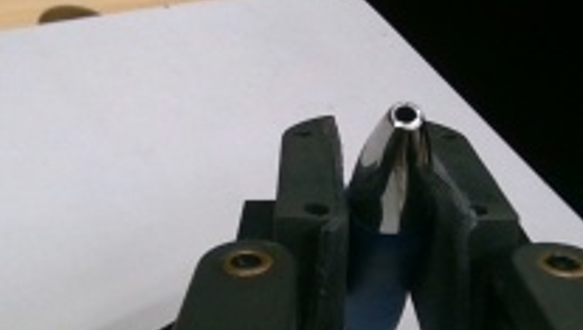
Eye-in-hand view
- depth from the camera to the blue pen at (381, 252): 9.8 cm
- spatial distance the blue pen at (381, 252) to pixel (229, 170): 26.5 cm
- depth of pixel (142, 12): 41.5 cm
